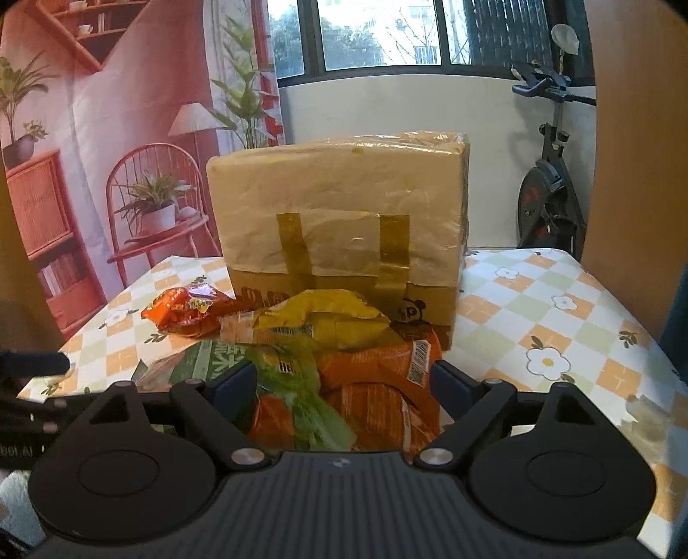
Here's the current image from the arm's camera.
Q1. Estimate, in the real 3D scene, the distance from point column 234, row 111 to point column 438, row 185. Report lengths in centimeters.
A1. 127.8 cm

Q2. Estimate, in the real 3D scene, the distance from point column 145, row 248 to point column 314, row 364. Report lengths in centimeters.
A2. 107.8 cm

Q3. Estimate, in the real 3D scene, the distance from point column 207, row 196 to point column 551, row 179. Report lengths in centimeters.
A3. 145.3 cm

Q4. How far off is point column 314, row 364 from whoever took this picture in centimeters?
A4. 23.8 cm

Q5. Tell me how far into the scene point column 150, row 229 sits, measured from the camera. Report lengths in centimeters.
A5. 103.3 cm

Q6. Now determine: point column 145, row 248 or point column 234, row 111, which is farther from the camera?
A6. point column 234, row 111

